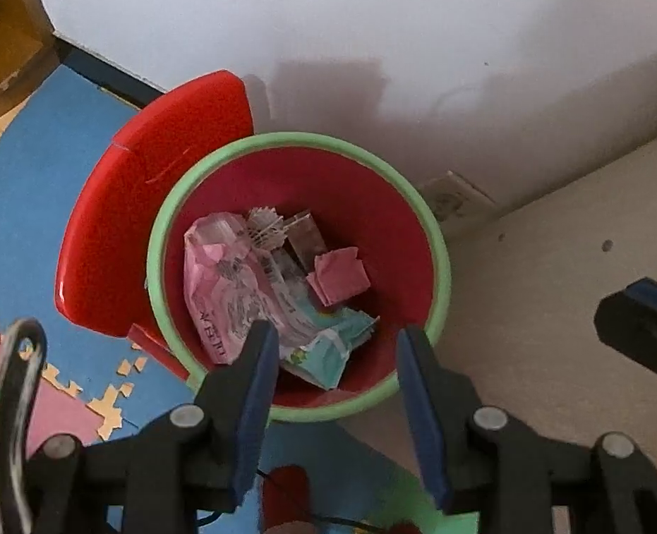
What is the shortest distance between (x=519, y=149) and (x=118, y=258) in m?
0.433

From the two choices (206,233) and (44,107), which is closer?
(206,233)

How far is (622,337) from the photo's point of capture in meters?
0.114

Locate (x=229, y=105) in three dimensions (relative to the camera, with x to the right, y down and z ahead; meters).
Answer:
(-0.096, -0.153, 0.386)

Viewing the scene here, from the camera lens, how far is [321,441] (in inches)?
31.29

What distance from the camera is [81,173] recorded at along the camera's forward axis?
0.726 metres

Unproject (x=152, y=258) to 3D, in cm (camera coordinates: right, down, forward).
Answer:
(-14.0, -0.5, 32.4)

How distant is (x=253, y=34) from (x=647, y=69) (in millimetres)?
426

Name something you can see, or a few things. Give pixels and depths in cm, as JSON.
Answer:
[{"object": "pink printed wrapper", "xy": [226, 286], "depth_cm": 38.4}, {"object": "folded pink paper", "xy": [340, 279], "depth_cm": 50.7}, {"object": "white cabinet", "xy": [600, 279], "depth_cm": 30.9}]

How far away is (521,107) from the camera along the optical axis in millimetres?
383

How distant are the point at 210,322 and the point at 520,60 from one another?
0.361m

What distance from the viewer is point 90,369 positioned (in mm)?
698

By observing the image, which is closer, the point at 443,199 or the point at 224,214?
the point at 224,214

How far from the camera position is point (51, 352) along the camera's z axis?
2.231ft

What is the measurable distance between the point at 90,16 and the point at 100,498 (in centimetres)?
74.1

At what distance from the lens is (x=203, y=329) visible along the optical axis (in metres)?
0.362

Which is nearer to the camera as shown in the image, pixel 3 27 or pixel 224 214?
pixel 224 214

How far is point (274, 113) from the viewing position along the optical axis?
0.605 m
